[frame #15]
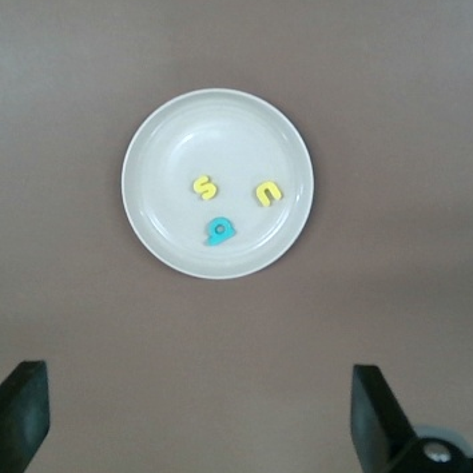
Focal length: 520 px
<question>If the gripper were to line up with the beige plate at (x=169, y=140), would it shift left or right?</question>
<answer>Should be left.</answer>
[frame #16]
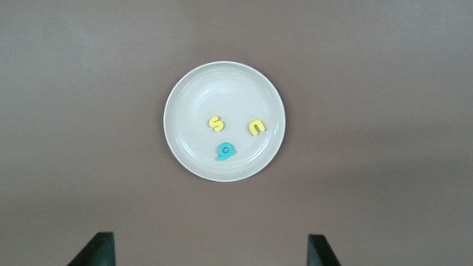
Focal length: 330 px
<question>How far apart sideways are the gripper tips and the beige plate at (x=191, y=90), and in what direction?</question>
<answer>2.3 inches left to line up with the beige plate at (x=191, y=90).</answer>
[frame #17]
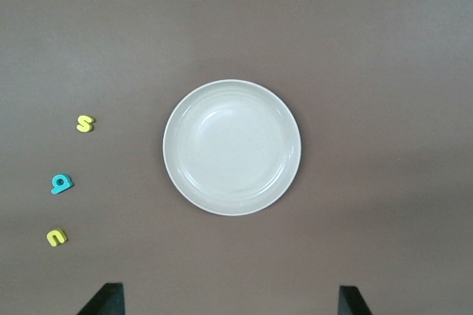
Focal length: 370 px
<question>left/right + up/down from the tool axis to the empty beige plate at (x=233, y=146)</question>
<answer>Adjust 0.9 inches left and 1.4 inches up.</answer>
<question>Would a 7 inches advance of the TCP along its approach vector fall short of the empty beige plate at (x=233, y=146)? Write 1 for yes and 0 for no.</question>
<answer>1</answer>
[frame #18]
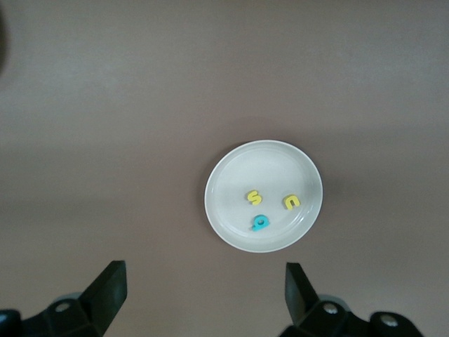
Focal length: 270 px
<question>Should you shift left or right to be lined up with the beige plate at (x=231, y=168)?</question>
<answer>That's right.</answer>
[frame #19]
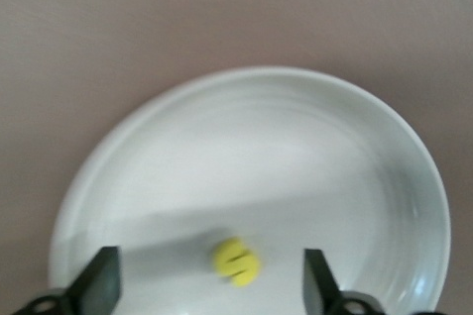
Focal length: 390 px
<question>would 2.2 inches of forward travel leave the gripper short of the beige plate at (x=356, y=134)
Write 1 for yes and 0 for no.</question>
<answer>0</answer>
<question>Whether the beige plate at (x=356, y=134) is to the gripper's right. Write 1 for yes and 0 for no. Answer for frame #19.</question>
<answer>1</answer>
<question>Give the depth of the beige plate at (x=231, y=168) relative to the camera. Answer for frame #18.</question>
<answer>That's 17.7 inches.</answer>
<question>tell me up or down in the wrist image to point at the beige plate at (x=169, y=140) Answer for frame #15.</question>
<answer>Nudge it up.</answer>
